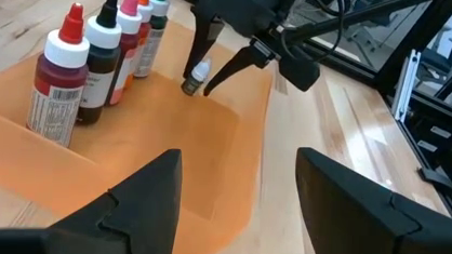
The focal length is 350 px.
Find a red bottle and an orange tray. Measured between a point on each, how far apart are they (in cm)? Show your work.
Red bottle: at (62, 68), depth ≈ 23.4 cm
Orange tray: at (160, 119), depth ≈ 37.5 cm
Offset in the image plane ≈ 6.1 cm
Depth offset = 37.5 - 23.4 = 14.1 cm
Straight-line distance = √(offset in the image plane² + depth offset²) = √(6.1² + 14.1²) = 15.4 cm
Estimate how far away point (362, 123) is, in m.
0.580
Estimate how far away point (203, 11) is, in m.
0.342
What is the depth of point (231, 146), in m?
0.388
